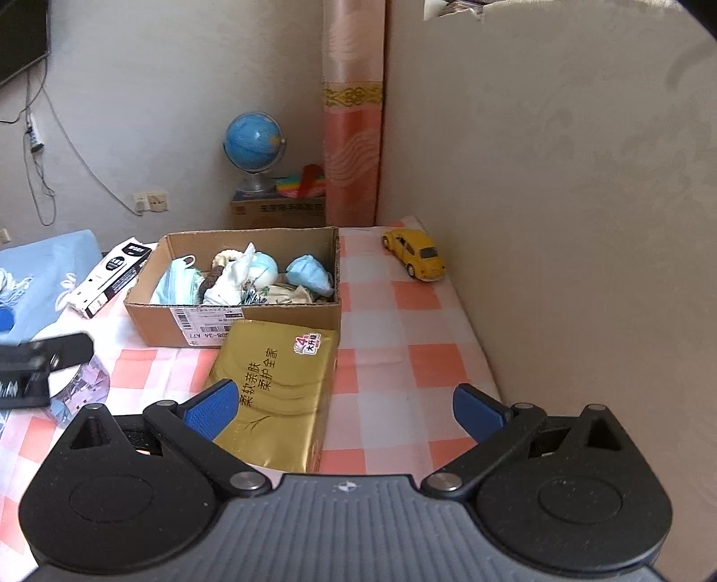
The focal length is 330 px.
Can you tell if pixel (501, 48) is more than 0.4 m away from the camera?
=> nope
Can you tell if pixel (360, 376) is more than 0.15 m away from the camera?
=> yep
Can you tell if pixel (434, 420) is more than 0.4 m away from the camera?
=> nope
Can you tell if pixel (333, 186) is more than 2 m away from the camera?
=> nope
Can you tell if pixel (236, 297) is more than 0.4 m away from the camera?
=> nope
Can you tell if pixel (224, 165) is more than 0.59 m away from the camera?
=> yep
